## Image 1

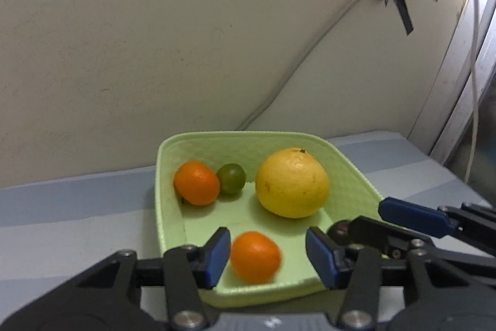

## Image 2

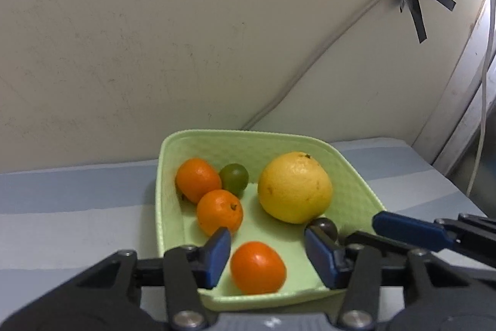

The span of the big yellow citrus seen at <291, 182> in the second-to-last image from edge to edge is 6 cm.
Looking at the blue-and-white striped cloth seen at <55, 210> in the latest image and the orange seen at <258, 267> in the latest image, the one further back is the blue-and-white striped cloth.
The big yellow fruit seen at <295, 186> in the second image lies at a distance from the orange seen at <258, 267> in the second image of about 8 cm.
